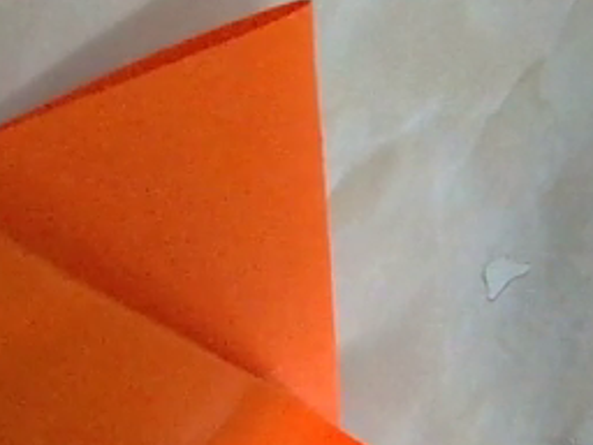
Along the viewing direction, how far away is the paper at column 22, row 402, in centimetres? Round it. Answer: 7
If I'm looking through this camera, how far away is the spot at column 31, row 219, in centimetres? Round it. Answer: 7
the spot at column 418, row 302 further from lens than the spot at column 295, row 371 Answer: yes
Tell me the distance from the viewpoint to the spot at column 202, row 112. Use centimetres. Round it. Answer: 8
How far does the spot at column 362, row 137 lie from the point of view of this shot, in centimetres? Round it. Answer: 10
